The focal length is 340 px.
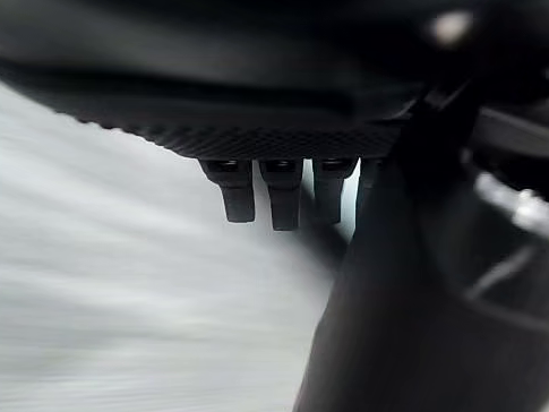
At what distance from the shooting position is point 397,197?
6.1 centimetres

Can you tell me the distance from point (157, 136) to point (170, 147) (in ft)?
0.036

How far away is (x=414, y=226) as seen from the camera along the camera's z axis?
58 mm

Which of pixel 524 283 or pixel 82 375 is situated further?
pixel 82 375

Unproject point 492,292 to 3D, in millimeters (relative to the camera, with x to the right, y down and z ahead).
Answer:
(35, 14, 52)

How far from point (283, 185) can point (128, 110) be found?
2.71 inches

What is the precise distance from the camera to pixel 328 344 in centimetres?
8.0

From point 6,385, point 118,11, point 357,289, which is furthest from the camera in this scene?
point 6,385

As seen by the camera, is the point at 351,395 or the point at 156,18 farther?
the point at 351,395

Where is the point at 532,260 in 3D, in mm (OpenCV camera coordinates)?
(39, 8, 49)

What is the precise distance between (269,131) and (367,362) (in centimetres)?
5.2

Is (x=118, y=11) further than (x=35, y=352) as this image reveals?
No

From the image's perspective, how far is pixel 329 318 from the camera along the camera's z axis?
8.1cm

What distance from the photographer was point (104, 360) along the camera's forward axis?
0.221m

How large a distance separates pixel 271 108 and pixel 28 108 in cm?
26.3

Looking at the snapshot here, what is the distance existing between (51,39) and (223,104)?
2.6 centimetres

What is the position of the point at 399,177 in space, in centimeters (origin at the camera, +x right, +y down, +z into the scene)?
(2.3, -0.5, 6.2)

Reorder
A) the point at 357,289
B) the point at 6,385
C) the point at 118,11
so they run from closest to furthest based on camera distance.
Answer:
the point at 118,11 < the point at 357,289 < the point at 6,385

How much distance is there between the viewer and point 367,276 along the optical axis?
0.068 metres

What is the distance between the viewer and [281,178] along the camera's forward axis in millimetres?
121

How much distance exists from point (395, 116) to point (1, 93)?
0.281 m

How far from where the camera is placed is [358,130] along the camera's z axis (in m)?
0.072

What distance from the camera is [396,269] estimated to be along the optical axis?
6.1 centimetres
